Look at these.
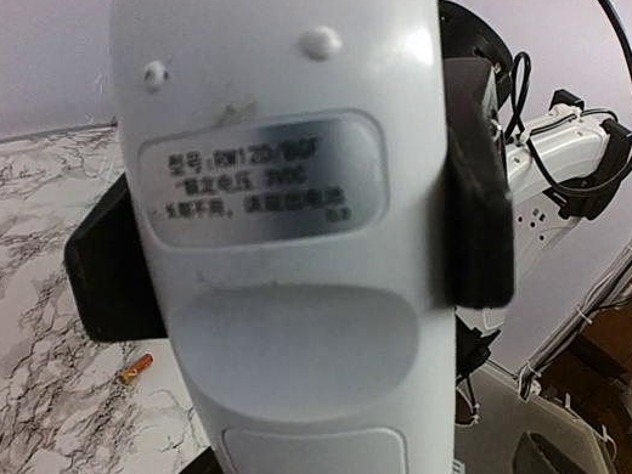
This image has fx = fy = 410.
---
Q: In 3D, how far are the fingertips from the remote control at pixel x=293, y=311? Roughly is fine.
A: 6cm
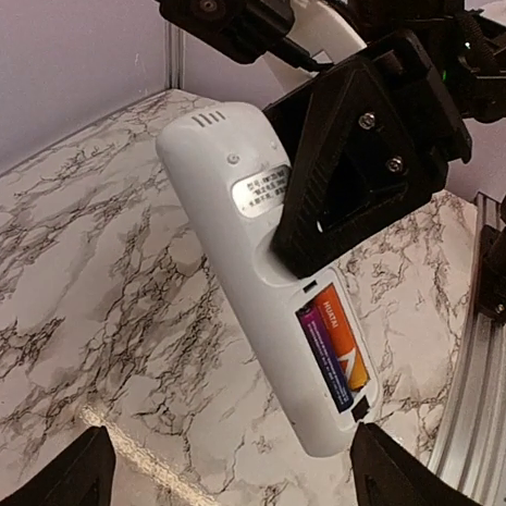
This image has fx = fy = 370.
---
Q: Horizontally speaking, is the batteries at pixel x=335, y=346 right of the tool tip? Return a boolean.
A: True
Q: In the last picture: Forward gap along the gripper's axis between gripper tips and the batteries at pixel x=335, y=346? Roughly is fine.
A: 4cm
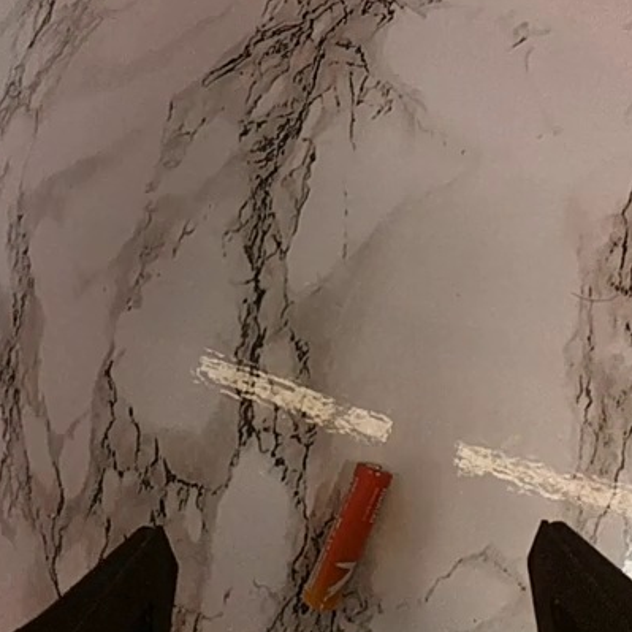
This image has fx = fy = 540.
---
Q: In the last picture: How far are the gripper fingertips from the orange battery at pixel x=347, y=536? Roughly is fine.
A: 4cm
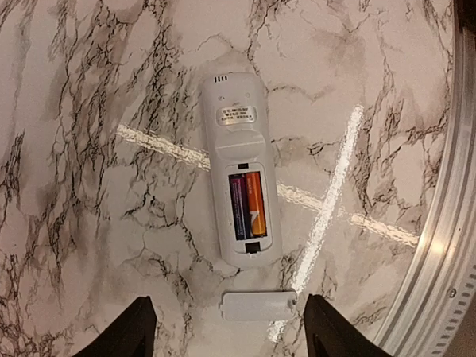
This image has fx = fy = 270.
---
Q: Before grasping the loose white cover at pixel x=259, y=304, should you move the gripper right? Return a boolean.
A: True
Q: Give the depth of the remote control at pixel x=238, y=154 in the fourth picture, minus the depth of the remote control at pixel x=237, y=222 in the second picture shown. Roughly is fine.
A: 7cm
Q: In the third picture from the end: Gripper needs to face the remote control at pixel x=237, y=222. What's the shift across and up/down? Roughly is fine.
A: 0cm to the right; 5cm up
